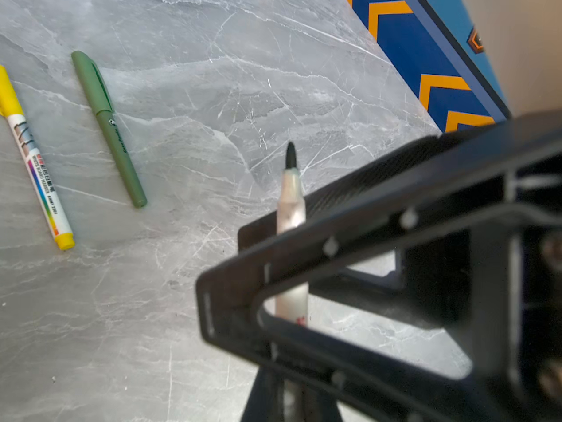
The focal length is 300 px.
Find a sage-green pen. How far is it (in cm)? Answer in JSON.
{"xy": [90, 78], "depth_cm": 25.0}
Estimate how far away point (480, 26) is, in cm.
7.6
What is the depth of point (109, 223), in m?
0.223
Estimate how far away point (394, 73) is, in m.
0.509
